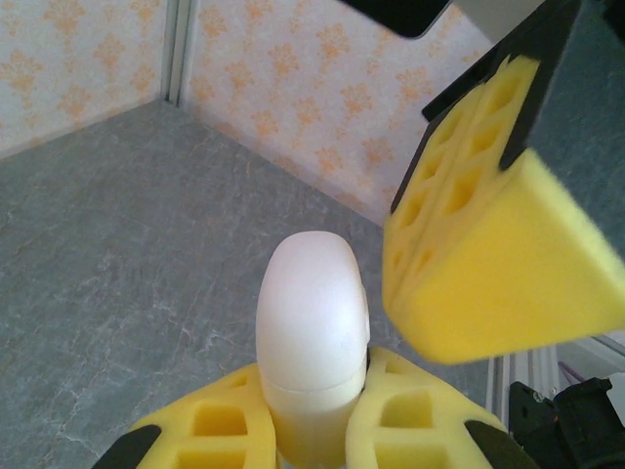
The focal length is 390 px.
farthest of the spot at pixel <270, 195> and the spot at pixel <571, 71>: spot at pixel <270, 195>
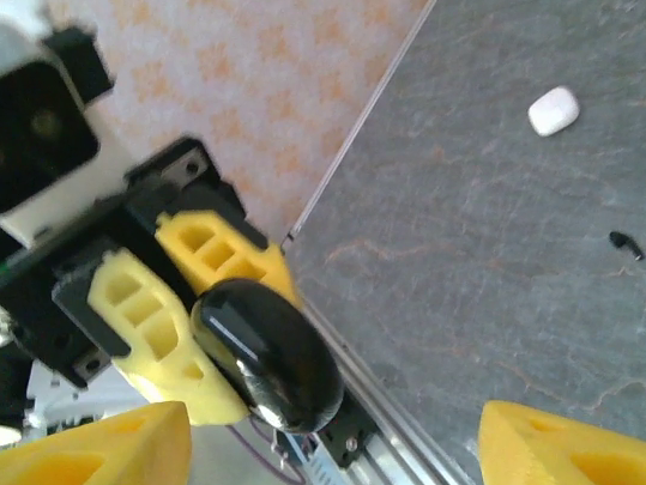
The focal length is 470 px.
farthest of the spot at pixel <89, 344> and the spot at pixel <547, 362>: spot at pixel <547, 362>
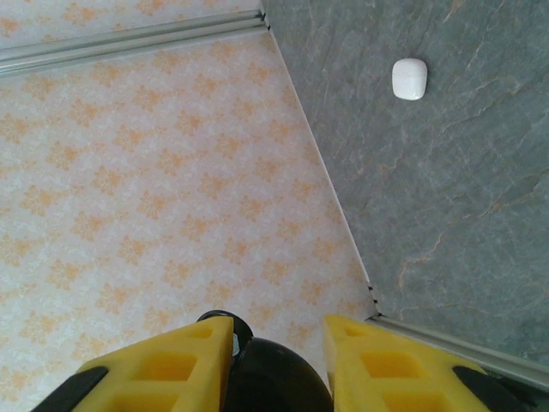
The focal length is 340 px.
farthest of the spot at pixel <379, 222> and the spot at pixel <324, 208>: spot at pixel <324, 208>
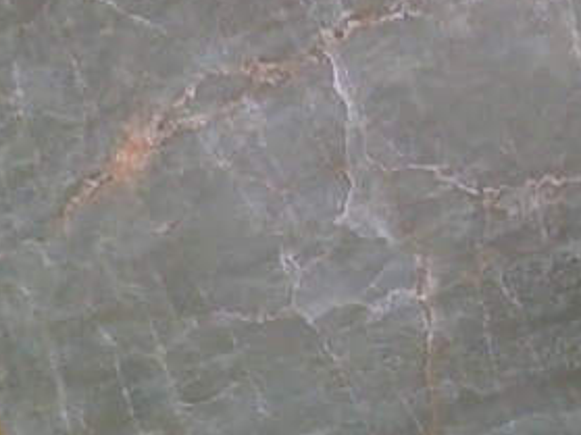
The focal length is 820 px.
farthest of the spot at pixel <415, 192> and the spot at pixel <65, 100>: spot at pixel <65, 100>
